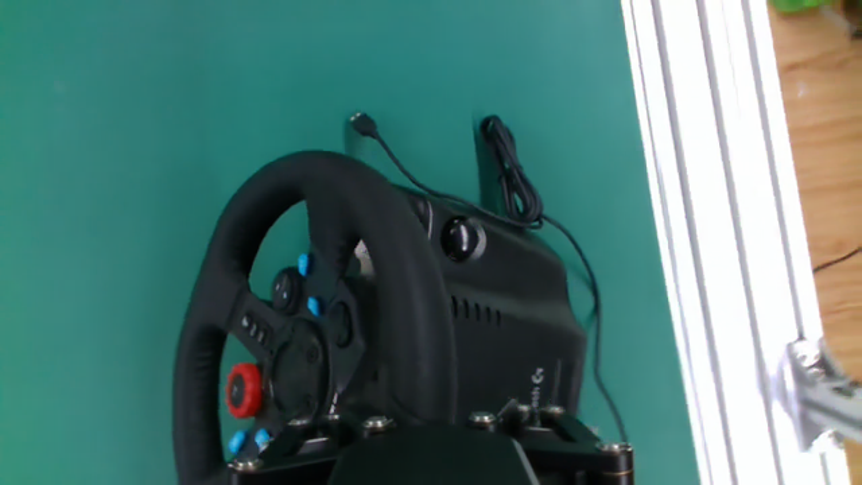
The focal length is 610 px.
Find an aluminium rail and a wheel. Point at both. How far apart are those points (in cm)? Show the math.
Aluminium rail: pixel (722, 231), depth ≈ 54.8 cm
Wheel: pixel (353, 310), depth ≈ 33.6 cm
Gap across the image ≈ 30.7 cm
Depth gap = 54.8 − 33.6 = 21.2 cm
Total distance = √(gap across the image² + depth gap²) = √(30.7² + 21.2²) = 37.3 cm
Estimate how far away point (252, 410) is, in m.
0.401
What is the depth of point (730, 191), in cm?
54.8
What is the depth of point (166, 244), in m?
0.543
